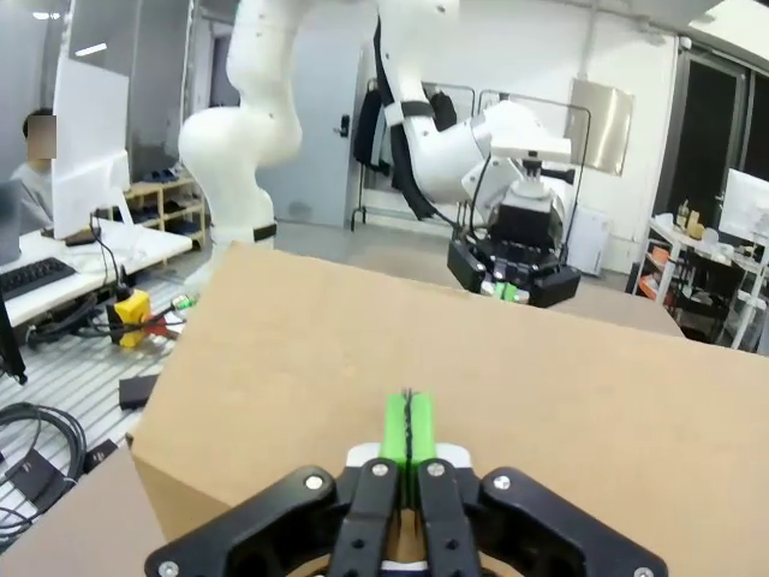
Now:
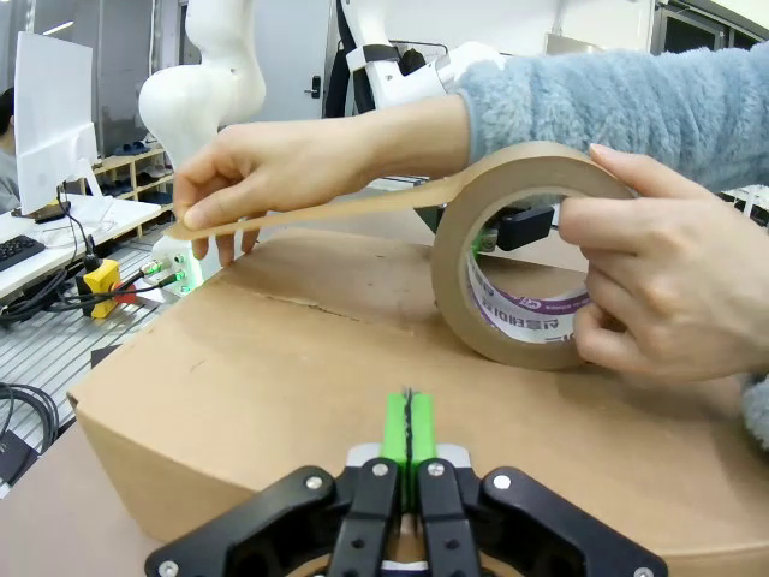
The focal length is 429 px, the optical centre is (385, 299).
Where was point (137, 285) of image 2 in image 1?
[167, 318]
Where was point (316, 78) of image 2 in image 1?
[345, 117]
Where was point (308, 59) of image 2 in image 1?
[339, 99]
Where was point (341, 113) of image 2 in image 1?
[369, 153]
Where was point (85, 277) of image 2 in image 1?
[116, 305]
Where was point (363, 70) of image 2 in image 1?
[400, 125]
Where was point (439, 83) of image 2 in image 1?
[473, 141]
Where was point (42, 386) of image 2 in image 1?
[69, 409]
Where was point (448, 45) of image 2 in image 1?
[476, 89]
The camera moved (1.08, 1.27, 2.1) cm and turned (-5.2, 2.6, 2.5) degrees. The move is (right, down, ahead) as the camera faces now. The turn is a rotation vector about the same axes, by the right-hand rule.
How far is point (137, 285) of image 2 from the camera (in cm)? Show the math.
In image 1: (167, 318)
Lens distortion: too large to triangulate
Depth by eye ≈ 66.7 cm
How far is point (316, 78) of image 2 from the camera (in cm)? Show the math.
In image 1: (345, 117)
Lens distortion: too large to triangulate
Depth by eye ≈ 344.1 cm
